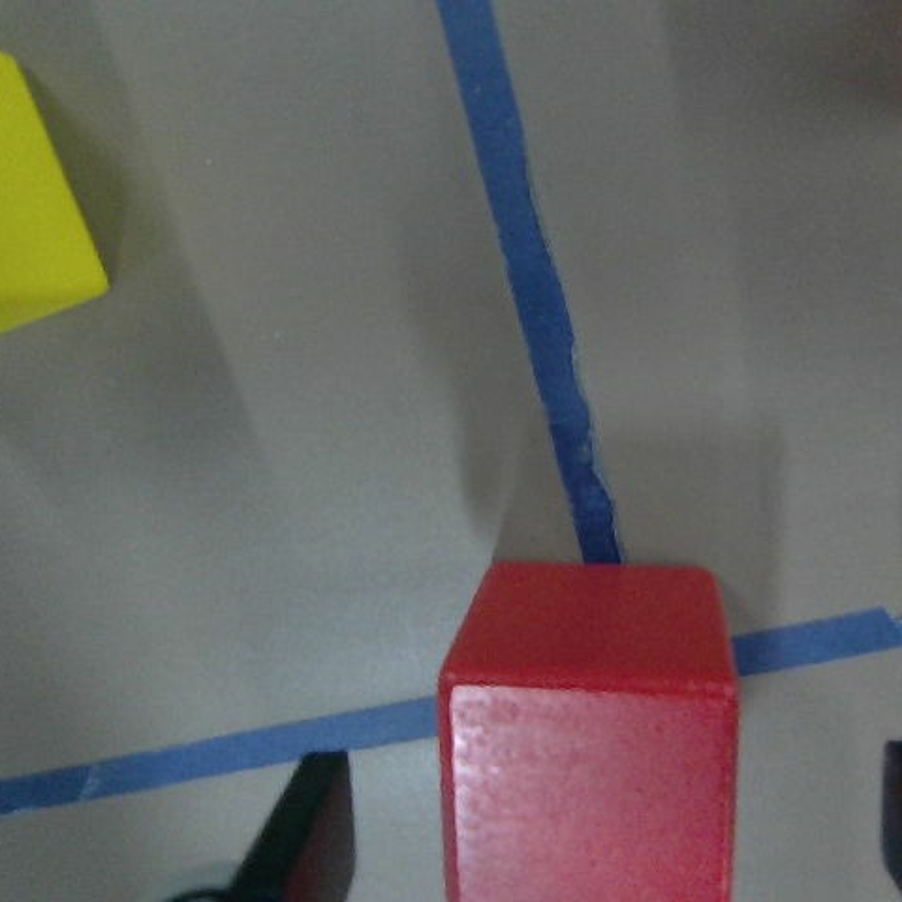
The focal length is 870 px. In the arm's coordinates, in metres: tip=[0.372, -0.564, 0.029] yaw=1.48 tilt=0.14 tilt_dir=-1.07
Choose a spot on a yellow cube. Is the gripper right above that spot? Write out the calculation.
Yellow cube: at (19, 254)
Going straight down, the gripper lands at: (611, 765)
Offset right in the image: about -0.104 m
Offset up in the image: about 0.094 m
Image right, in the arm's axes = (cos(yaw), sin(yaw)) = (cos(1.48), sin(1.48)) = (0.091, 0.996)
Image up, in the arm's axes = (-sin(yaw), cos(yaw)) = (-0.996, 0.091)
Move = offset right * image right + offset up * image up = -0.104 * (0.091, 0.996) + 0.094 * (-0.996, 0.091) = (-0.103, -0.095) m
Target = tip + move = (0.372, -0.564) + (-0.103, -0.095) = (0.269, -0.659) m
Length of the move = sqrt((-0.103)^2 + (-0.095)^2) = 0.140 m
Lined up (within 0.02 m)? 0.140 >= 0.02, so no
